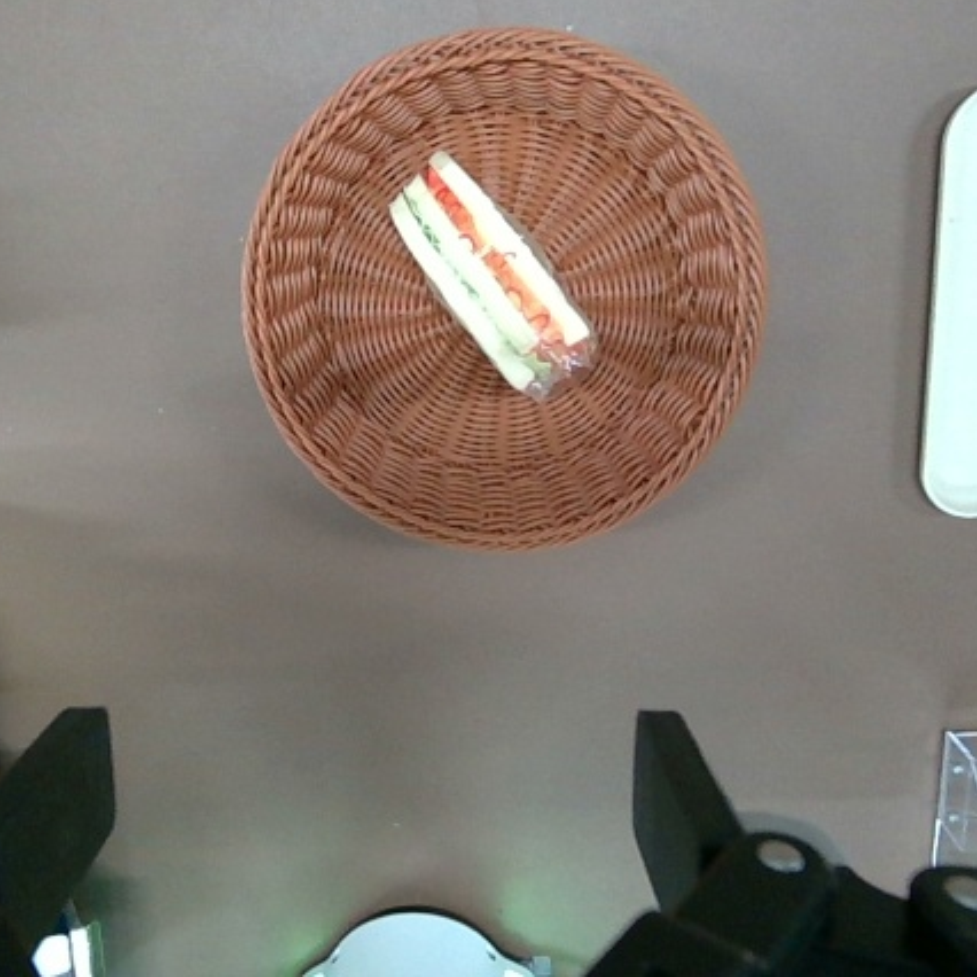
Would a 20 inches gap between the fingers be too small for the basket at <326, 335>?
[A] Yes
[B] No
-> [B]
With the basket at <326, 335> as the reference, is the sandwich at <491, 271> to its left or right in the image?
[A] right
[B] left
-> [A]
